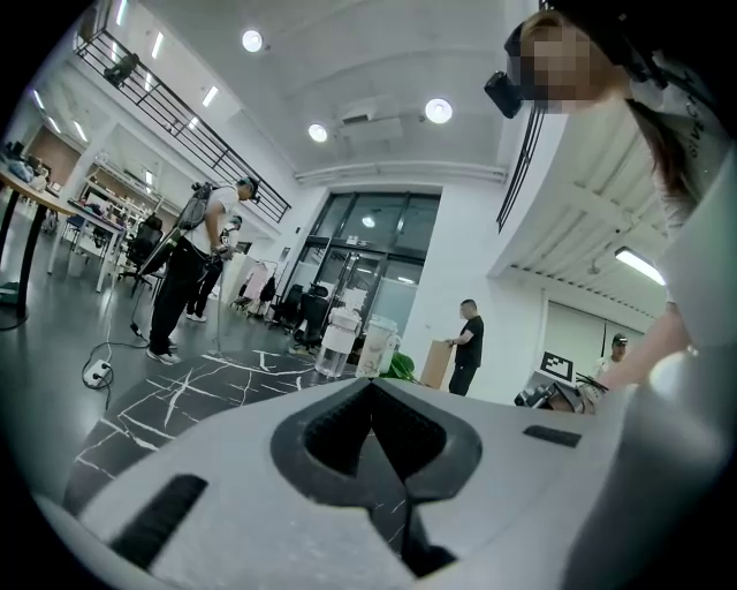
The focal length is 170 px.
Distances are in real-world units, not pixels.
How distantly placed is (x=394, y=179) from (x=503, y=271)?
3.78 metres

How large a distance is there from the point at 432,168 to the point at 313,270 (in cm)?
430.1

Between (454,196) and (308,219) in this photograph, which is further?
(308,219)

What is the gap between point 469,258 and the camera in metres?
3.23

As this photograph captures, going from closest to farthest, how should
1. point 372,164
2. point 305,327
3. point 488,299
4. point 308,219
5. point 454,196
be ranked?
point 305,327, point 488,299, point 454,196, point 372,164, point 308,219

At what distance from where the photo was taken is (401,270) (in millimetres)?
4005

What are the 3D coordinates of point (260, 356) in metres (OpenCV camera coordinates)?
(-0.256, 0.148, 0.358)

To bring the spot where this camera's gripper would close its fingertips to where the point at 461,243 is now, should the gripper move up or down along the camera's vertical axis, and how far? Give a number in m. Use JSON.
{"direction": "up", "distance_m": 1.116}

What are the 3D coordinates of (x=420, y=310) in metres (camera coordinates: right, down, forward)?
(0.981, 0.319, 3.252)

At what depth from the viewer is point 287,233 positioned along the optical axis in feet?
17.18

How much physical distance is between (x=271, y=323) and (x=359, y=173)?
16.885 ft

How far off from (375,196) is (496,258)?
407.0 cm

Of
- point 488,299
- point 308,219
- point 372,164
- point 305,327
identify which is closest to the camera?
point 305,327

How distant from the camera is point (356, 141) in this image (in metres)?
3.97

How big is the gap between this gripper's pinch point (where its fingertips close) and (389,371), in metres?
0.49

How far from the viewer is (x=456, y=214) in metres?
3.57

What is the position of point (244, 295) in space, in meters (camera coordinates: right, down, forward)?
(-3.508, 0.046, 4.279)

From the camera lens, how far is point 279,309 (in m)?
4.44

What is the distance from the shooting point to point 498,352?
2.64 meters

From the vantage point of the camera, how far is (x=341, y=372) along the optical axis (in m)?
0.44

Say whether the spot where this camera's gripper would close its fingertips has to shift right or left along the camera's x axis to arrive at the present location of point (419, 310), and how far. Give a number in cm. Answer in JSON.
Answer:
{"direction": "right", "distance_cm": 95.1}

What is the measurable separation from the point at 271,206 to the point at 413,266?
492.6cm

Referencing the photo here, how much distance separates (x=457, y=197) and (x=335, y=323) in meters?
4.62

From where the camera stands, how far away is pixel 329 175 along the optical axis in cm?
511.9

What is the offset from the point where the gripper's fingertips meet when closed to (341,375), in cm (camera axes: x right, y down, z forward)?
(-8.6, 17.1, 34.2)

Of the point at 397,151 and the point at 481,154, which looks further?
the point at 397,151
